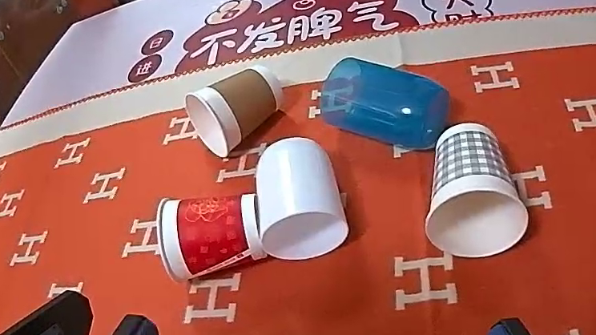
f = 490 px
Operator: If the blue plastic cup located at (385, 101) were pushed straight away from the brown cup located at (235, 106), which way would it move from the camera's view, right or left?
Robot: right
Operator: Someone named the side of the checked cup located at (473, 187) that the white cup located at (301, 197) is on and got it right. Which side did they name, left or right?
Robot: left
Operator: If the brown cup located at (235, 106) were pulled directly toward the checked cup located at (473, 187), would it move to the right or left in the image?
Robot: right
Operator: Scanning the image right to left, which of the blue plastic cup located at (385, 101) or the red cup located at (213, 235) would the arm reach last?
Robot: the red cup
